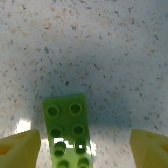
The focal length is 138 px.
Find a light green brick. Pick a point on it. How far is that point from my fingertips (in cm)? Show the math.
Where the fingertips would meet: at (85, 136), depth ≈ 9.3 cm
Light green brick: at (64, 122), depth ≈ 10.0 cm
Ahead = object depth − fingertip depth = 10.0 − 9.3 = 0.7 cm
Right of the fingertips ≈ -1.5 cm
Down from the fingertips ≈ -0.7 cm
Straight-line distance = √(ahead² + right² + down²) = √(0.7² + (-1.5)² + (-0.7)²) = 1.8 cm
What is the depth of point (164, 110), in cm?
11.3
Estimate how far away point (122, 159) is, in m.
0.118
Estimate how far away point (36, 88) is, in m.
0.107
